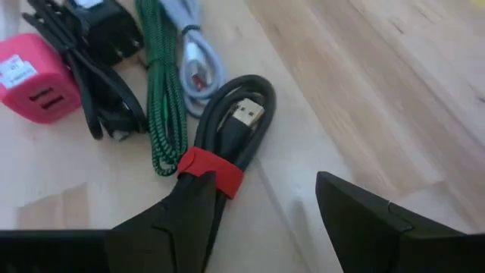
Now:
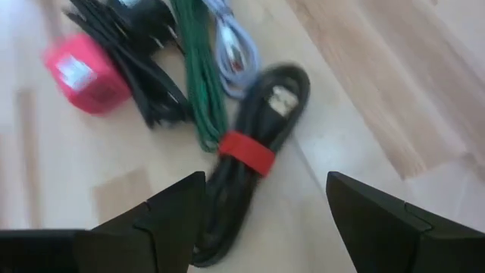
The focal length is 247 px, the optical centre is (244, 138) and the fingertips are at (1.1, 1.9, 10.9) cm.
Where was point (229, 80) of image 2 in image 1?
[194, 99]
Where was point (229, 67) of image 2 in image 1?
[193, 84]
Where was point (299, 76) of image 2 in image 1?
[266, 88]
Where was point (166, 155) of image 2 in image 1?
[114, 172]
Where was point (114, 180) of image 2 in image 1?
[47, 199]
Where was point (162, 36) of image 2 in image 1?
[125, 46]
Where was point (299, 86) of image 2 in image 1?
[265, 96]
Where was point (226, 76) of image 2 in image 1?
[191, 95]
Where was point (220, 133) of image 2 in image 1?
[179, 155]
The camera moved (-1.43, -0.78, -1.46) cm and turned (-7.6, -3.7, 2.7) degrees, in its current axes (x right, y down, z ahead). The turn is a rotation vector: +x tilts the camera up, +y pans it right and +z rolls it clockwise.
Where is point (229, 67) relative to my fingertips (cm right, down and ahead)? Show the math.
Same point in image 1: (193, 84)
Lens distortion: small
Corrected for the turn = (193, 84) rotated by (7.6, 3.7, -2.7) degrees = (205, 51)
Shift in x = 205 - 229 = -24 px
Pixels from centre = 205 - 244 = -39 px
Depth = (focal length * move right - pixels from centre * move ahead) / shift = (247 * (-1.43) - (-39) * (-1.46)) / (-24) = (-353.21 - 56.94) / (-24) = -410.15 / (-24) = 17.1 cm
Right of the camera = (x - centre x) * depth / focal length = (229 - 244) * 17.1 / 247 = -1.0 cm
Down from the camera = (y - centre y) * depth / focal length = (67 - 138) * 17.1 / 247 = -4.9 cm
Offset = (right, down, depth) - fingertips = (-1.0, -4.9, 17.1) - (1.1, 1.9, 10.9) = (-2.1, -6.8, 6.2) cm
Between the fingers? no
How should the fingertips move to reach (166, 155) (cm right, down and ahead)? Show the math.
Same point in image 1: (114, 172)
Lens distortion: small
Corrected for the turn = (114, 172) rotated by (7.6, 3.7, -2.7) degrees = (136, 144)
Shift in x = 136 - 166 = -30 px
Pixels from centre = 136 - 244 = -108 px
Depth = (focal length * move right - pixels from centre * move ahead) / shift = (247 * (-1.43) - (-108) * (-1.46)) / (-30) = (-353.21 - 157.68) / (-30) = -510.89 / (-30) = 17.0 cm
Right of the camera = (x - centre x) * depth / focal length = (166 - 244) * 17.0 / 247 = -5.4 cm
Down from the camera = (y - centre y) * depth / focal length = (155 - 138) * 17.0 / 247 = 1.2 cm
Offset = (right, down, depth) - fingertips = (-5.4, 1.2, 17.0) - (1.1, 1.9, 10.9) = (-6.5, -0.7, 6.1) cm
Between the fingers? no
